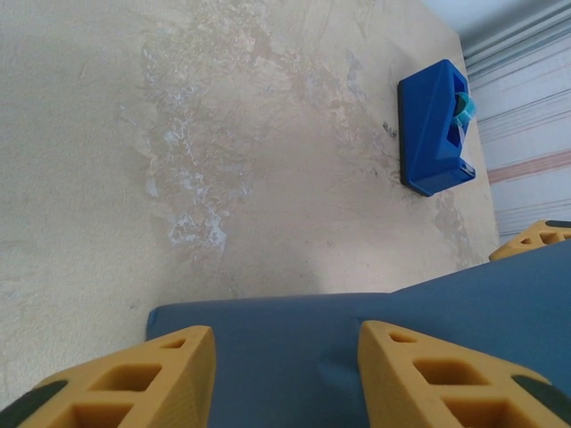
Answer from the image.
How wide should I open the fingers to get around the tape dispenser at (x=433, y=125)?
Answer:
About 80 mm
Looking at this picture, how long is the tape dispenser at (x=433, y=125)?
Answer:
About 157 mm
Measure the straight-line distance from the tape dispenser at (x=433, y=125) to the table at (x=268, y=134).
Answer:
About 224 mm
